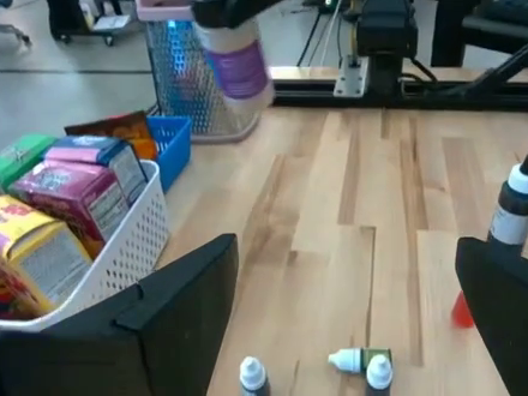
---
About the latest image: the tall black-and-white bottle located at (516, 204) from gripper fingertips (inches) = 11.5
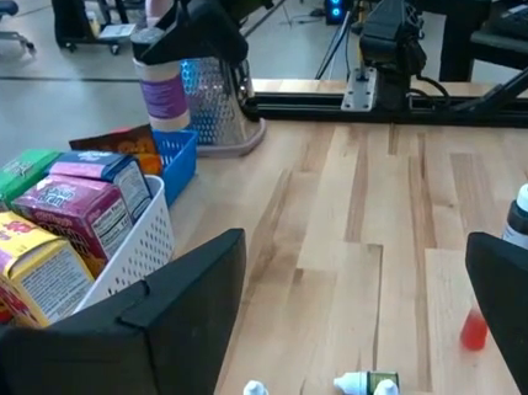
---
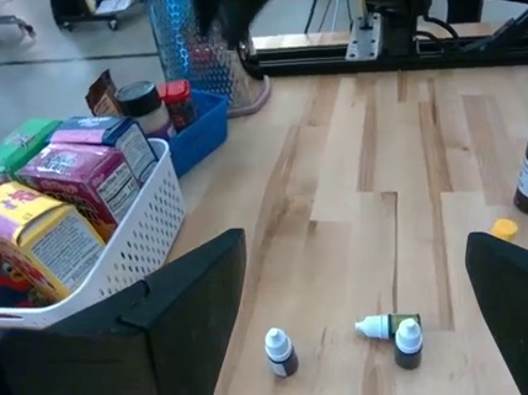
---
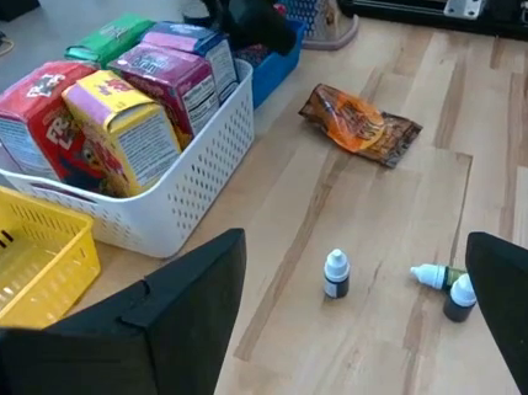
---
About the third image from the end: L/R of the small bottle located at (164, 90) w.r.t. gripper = left
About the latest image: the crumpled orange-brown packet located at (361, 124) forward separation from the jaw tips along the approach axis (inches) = 12.9
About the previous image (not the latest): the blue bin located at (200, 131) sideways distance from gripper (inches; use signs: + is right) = -6.3
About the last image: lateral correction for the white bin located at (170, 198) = left
